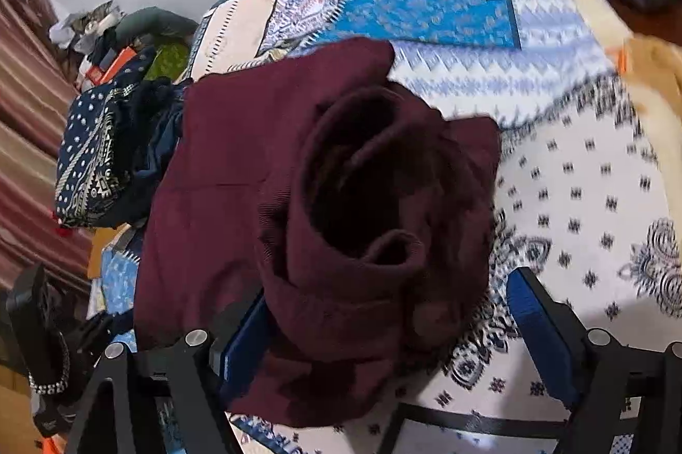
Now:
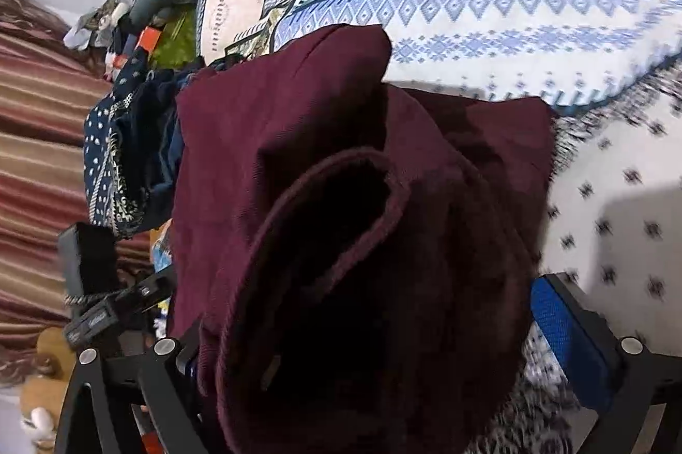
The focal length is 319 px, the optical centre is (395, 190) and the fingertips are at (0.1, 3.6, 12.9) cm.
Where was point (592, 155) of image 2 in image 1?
[525, 146]
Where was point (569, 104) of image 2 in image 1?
[509, 123]
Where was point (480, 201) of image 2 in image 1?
[456, 152]
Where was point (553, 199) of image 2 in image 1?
[500, 175]
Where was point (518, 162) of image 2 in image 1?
[476, 150]
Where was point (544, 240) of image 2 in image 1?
[495, 197]
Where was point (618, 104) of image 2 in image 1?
[542, 117]
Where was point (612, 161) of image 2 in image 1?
[539, 144]
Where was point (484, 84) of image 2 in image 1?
[450, 112]
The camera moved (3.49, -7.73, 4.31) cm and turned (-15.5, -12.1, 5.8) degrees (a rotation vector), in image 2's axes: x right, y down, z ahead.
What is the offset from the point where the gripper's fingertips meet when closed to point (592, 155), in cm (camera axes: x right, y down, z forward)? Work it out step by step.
In image 1: (525, 146)
Lens distortion: noticeable, but triangulation still works here
With the camera's turn undone = (525, 146) rotated by (15.5, 12.1, -5.8) degrees = (618, 20)
Disparity in y = 20 - 155 = -135 px
Pixels from centre = 20 - 190 = -170 px
Depth = (focal length * move down - pixels from centre * move ahead) / disparity = (319 * (-7.73) - (-170) * 4.31) / (-135) = (-2465.87 - (-732.7)) / (-135) = -1733.17 / (-135) = 12.8 cm
Right of the camera ≈ 9.2 cm
Down from the camera ≈ -1.7 cm
From the fingertips = (right, down, depth) - fingertips = (9.2, -1.7, 12.8) - (0.1, 3.6, 12.9) = (9.1, -5.3, -0.1) cm
Between the fingers? no
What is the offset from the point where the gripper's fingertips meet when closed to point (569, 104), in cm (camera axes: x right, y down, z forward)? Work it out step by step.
In image 1: (509, 123)
Lens distortion: noticeable, but triangulation still works here
With the camera's turn undone = (509, 123) rotated by (15.5, 12.1, -5.8) degrees = (598, -8)
Disparity in y = -8 - 104 = -112 px
Pixels from centre = -8 - 190 = -198 px
Depth = (focal length * move down - pixels from centre * move ahead) / disparity = (319 * (-7.73) - (-198) * 4.31) / (-112) = (-2465.87 - (-853.38)) / (-112) = -1612.49 / (-112) = 14.4 cm
Right of the camera ≈ 9.1 cm
Down from the camera ≈ -4.5 cm
From the fingertips = (right, down, depth) - fingertips = (9.1, -4.5, 14.4) - (0.1, 3.6, 12.9) = (9.0, -8.1, 1.5) cm
Between the fingers? no
